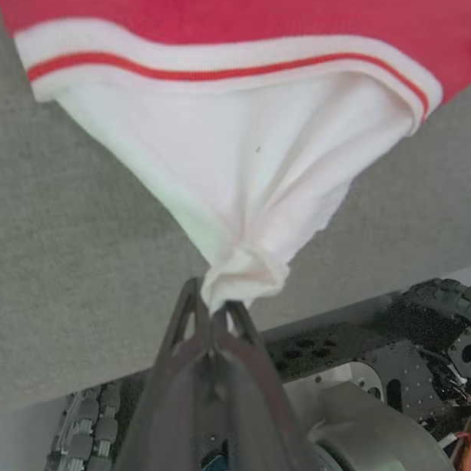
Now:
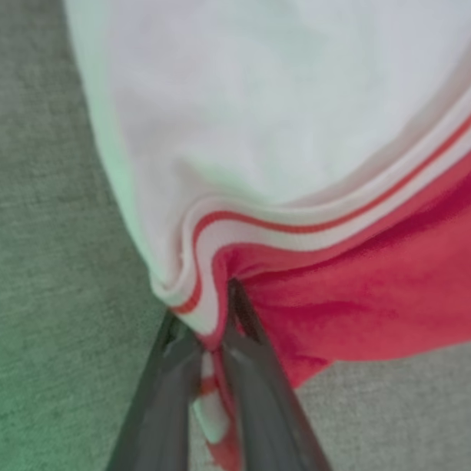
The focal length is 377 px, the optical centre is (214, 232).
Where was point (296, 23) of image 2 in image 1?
out of view
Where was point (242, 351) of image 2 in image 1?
on the gripper
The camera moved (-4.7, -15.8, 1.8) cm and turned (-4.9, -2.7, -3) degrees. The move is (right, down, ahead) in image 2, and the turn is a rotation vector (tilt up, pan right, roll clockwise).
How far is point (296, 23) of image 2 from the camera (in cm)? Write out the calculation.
Match in image 1: out of view, so can't triangulate
Depth ~ 6.9 cm
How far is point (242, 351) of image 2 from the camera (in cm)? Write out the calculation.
Match in image 1: it moves with the camera, so can't triangulate
Depth ~ 7.3 cm
